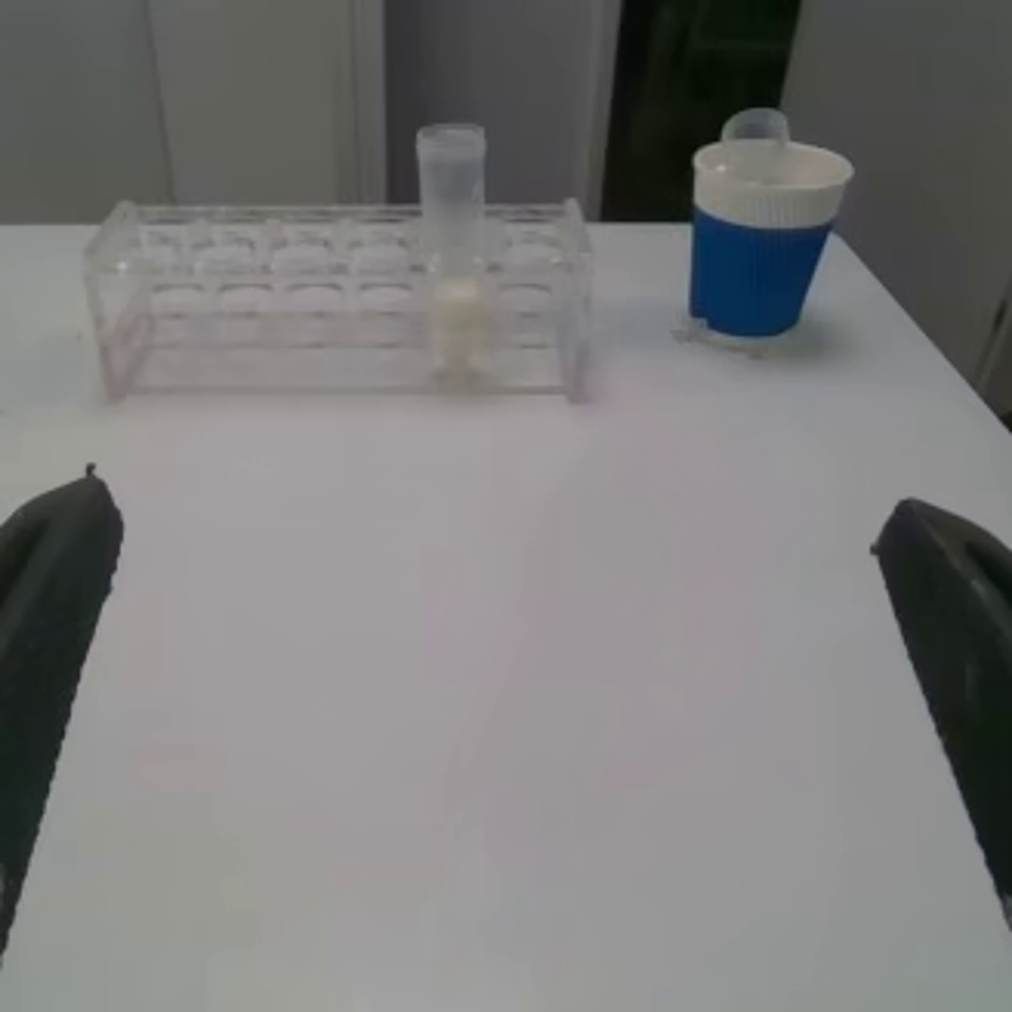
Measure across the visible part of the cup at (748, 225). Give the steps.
Actual span ≈ 6.7 cm
Opposite edges: (696, 207), (821, 252)
Span in the image = sqrt((821 - 696)^2 + (252 - 207)^2) = 133 px
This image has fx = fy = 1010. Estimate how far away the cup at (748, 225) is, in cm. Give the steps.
Depth = focal length * actual span / span in the image = 1010 * 6.7 / 133 = 50.9 cm
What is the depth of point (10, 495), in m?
0.438
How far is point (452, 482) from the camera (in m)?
0.440
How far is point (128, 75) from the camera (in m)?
1.301
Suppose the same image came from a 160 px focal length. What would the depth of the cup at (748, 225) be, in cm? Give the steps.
Depth = focal length * actual span / span in the image = 160 * 6.7 / 133 = 8.1 cm
